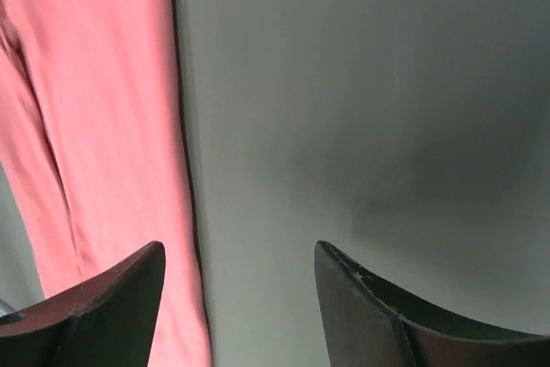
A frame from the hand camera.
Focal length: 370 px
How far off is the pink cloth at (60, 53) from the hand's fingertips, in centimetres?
It's 16.8 centimetres.
